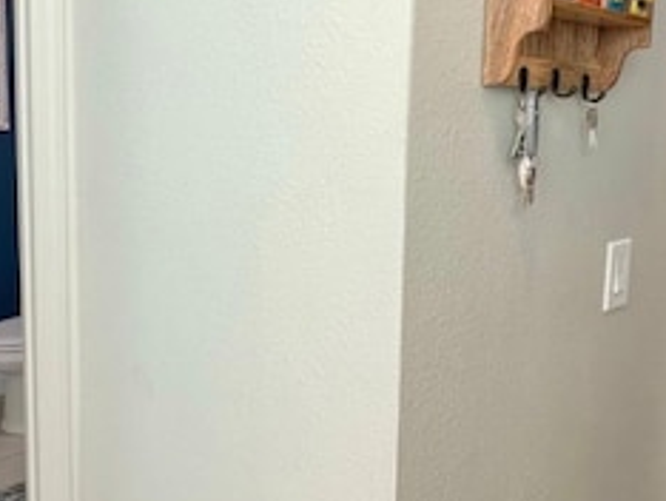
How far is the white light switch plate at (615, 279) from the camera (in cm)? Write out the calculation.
Endpoints: (619, 239), (614, 311)
Physical span ≈ 12.5 cm
Span in the image = √((619 − 614)² + (311 − 239)²) = 72 px
Focal length ≈ 740 px
Depth = focal length × physical span ÷ span in the image = 740 × 12.5 ÷ 72 = 128.5 cm
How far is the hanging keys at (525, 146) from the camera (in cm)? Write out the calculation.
Endpoints: (527, 88), (523, 203)
Physical span ≈ 15.9 cm
Span in the image = √((527 − 523)² + (203 − 88)²) = 115 px
Depth = focal length × physical span ÷ span in the image = 740 × 15.9 ÷ 115 = 102.3 cm
